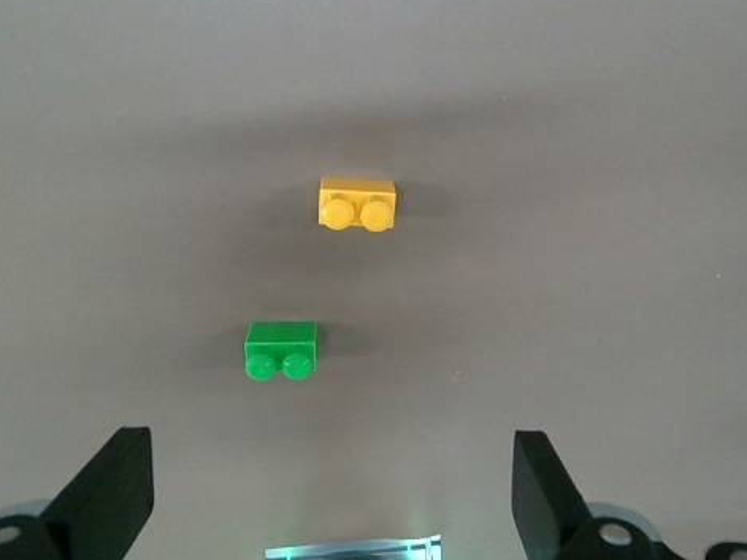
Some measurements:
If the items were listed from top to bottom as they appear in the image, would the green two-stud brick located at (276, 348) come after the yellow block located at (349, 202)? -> yes
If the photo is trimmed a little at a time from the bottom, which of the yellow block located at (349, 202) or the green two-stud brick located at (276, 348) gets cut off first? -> the green two-stud brick
